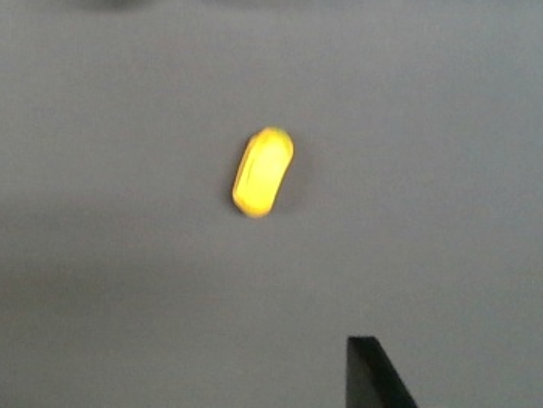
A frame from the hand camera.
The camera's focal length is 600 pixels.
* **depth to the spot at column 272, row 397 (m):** 0.66
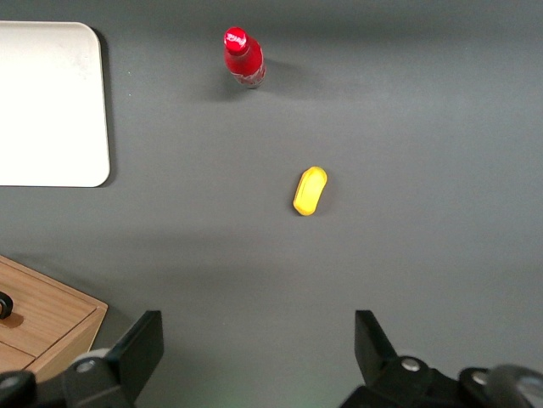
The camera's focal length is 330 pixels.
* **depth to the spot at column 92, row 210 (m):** 0.59
